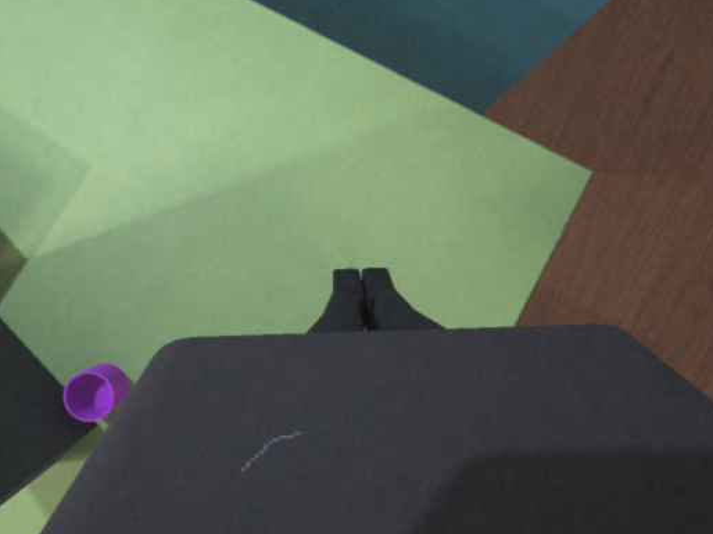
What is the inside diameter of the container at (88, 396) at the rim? 2.7 cm
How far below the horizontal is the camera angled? 85 deg
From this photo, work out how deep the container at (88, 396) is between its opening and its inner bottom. 1.6 cm
